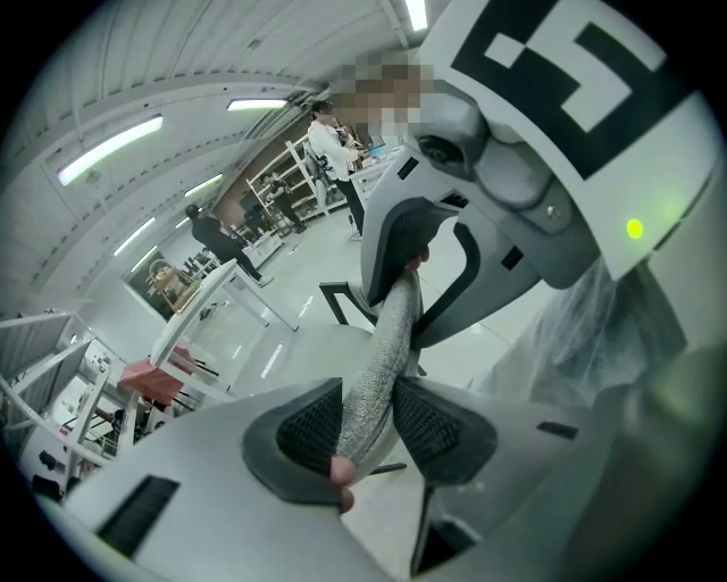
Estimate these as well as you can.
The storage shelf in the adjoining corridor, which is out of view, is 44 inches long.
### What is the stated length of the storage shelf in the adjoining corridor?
The storage shelf is stated to be 44 inches long.

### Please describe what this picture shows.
A fisheye view shows grey gripper devices holding a rolled or elongated grey textured item in a bright workshop-like room, with several people and white tables in the background.

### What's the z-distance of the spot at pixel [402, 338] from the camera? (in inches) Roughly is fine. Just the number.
4

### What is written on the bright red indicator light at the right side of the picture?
The light is yellow-green, with no visible writing.

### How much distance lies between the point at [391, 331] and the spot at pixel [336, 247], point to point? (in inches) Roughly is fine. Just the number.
96

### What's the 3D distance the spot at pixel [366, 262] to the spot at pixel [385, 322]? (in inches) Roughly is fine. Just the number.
2

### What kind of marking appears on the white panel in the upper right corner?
A black-and-white, blocky square pattern.

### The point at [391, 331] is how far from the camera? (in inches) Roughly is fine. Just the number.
4

